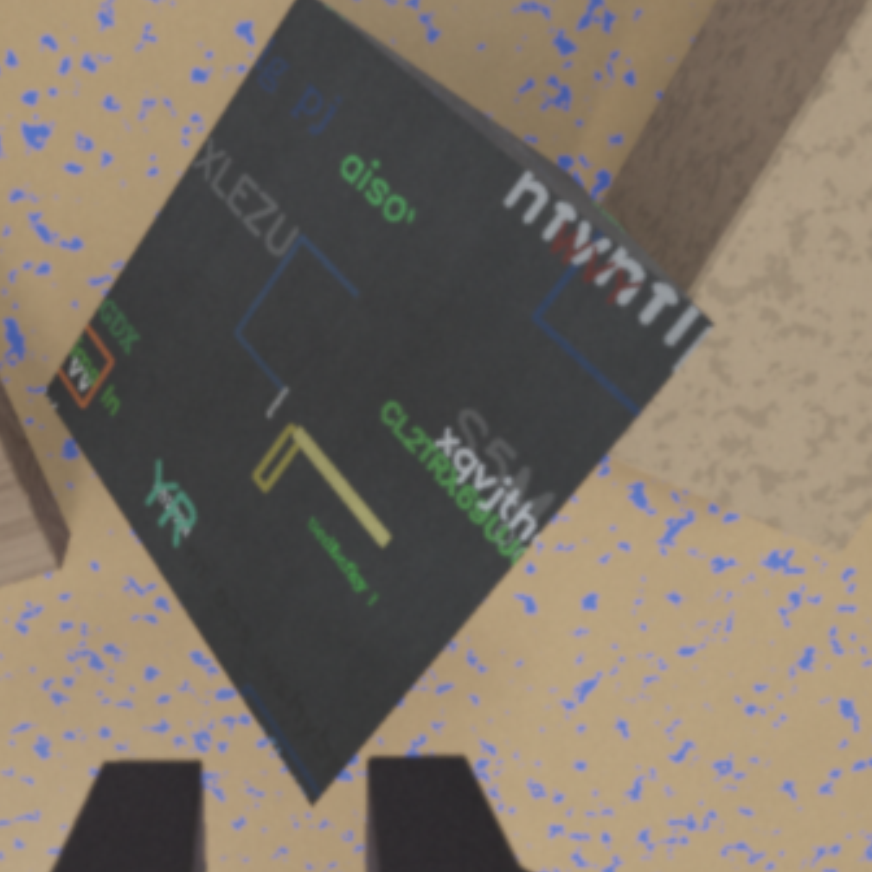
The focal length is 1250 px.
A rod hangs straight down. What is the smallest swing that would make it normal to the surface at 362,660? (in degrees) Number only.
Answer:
53
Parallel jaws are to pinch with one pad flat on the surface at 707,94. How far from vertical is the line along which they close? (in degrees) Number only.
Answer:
90
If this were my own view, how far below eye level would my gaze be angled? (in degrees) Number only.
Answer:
63
